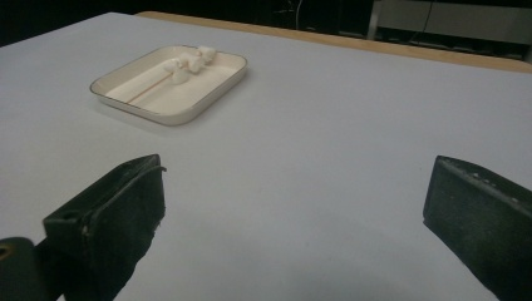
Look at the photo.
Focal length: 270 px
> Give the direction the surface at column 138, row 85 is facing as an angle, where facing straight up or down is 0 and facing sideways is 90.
~1 deg.
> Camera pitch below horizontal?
~42 deg.
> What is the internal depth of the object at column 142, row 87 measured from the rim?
~17 millimeters.
